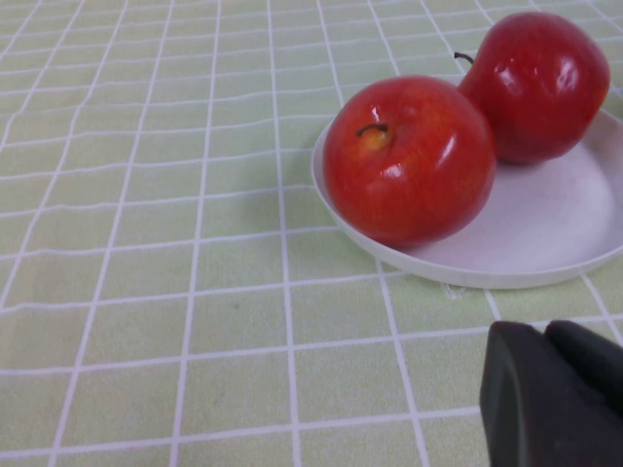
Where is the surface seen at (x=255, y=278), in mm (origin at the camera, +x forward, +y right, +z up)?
(306, -27, -19)

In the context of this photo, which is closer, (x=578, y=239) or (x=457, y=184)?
(x=457, y=184)

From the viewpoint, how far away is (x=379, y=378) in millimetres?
255

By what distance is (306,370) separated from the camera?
0.858 ft

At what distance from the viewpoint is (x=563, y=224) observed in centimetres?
31.7

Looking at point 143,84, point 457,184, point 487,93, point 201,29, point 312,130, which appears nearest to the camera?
point 457,184

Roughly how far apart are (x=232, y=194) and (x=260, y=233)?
0.143 feet

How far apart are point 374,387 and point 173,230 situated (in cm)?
15.5

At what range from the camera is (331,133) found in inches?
11.44

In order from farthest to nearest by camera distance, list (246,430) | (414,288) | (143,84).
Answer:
(143,84) → (414,288) → (246,430)

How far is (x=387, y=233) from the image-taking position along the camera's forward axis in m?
0.283

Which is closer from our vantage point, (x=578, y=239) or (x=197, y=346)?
(x=197, y=346)

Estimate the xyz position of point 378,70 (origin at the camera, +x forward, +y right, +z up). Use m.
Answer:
(0.469, 0.056, 0.136)

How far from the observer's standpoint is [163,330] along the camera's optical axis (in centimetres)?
28.6

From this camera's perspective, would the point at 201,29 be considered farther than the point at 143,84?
Yes

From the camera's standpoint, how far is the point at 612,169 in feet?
1.134

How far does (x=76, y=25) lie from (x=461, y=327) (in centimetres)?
49.5

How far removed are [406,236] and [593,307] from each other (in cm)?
9.1

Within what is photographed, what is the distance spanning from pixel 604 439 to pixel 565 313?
21.9cm

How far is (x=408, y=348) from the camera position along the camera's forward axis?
0.266 m

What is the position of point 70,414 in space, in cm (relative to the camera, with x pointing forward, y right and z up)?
(25.5, -10.2, -7.5)

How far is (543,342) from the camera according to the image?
0.101 meters

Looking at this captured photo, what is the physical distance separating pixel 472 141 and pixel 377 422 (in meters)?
0.130
